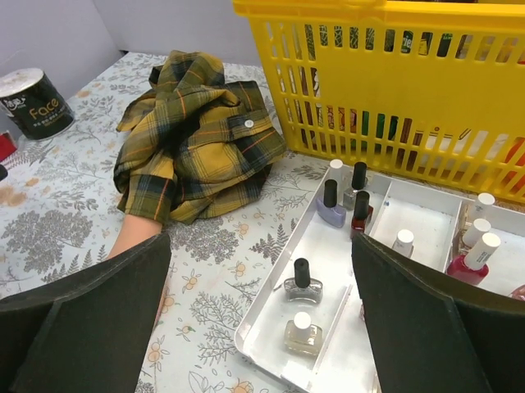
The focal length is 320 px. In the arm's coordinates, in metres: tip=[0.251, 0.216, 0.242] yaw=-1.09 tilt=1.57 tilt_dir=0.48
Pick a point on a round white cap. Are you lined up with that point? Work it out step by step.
Round white cap: at (480, 227)
Spot straight below the gripper: (297, 362)
Offset right in the image: about 0.189 m
Offset up in the image: about 0.098 m
Image right, in the arm's axes = (cos(yaw), sin(yaw)) = (cos(-1.09), sin(-1.09)) = (0.462, -0.887)
Image up, in the arm's axes = (-sin(yaw), cos(yaw)) = (0.887, 0.462)
Move = offset right * image right + offset up * image up = 0.189 * (0.462, -0.887) + 0.098 * (0.887, 0.462) = (0.174, -0.122) m
New position = tip + move = (0.251, 0.216) + (0.174, -0.122) = (0.425, 0.094) m
Distance to move = sqrt(0.174^2 + (-0.122)^2) = 0.213 m
Lined up (within 0.02 m)? 0.213 >= 0.02, so no
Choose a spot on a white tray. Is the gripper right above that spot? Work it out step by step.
White tray: at (432, 213)
Spot straight below the gripper: (297, 362)
Offset right in the image: about 0.179 m
Offset up in the image: about 0.164 m
Image right, in the arm's axes = (cos(yaw), sin(yaw)) = (cos(-1.09), sin(-1.09)) = (0.462, -0.887)
Image up, in the arm's axes = (-sin(yaw), cos(yaw)) = (0.887, 0.462)
Move = offset right * image right + offset up * image up = 0.179 * (0.462, -0.887) + 0.164 * (0.887, 0.462) = (0.228, -0.083) m
New position = tip + move = (0.251, 0.216) + (0.228, -0.083) = (0.479, 0.133) m
Distance to move = sqrt(0.228^2 + (-0.083)^2) = 0.243 m
Lined up (within 0.02 m)? 0.243 >= 0.02, so no
